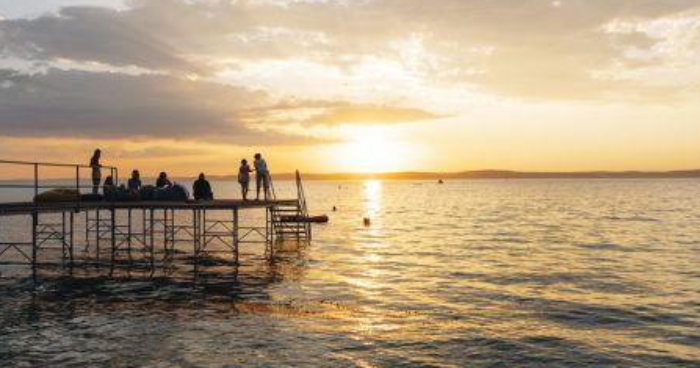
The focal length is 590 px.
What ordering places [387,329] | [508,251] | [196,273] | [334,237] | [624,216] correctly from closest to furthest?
1. [387,329]
2. [196,273]
3. [508,251]
4. [334,237]
5. [624,216]

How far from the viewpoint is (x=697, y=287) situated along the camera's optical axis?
1098 inches

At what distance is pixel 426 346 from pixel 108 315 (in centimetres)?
1144

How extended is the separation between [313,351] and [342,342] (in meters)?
1.31

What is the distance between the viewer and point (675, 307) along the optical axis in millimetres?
23398

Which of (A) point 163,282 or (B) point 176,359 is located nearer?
(B) point 176,359

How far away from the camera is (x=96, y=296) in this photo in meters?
24.8

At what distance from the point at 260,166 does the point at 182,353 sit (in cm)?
2218

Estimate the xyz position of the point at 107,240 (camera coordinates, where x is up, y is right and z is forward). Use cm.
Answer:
(-481, -2058, 4927)

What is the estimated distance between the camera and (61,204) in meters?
29.1

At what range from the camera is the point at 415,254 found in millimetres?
41145

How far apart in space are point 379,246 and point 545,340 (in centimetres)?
2890

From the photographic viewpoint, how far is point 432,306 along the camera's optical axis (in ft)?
75.9

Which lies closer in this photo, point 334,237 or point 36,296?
point 36,296

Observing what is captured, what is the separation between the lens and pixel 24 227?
68.2 meters

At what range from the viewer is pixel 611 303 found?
24.1m

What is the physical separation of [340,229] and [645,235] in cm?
2935

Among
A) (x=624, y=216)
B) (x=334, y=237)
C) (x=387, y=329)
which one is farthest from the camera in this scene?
(x=624, y=216)

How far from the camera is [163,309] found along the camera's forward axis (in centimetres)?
2210

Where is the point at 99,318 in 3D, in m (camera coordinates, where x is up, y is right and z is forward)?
(-4.72, -8.78, 20.36)

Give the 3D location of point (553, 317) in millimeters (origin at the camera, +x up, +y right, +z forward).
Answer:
(-4707, 7136, 21419)

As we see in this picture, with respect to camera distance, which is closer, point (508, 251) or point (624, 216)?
point (508, 251)

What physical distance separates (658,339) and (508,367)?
618cm
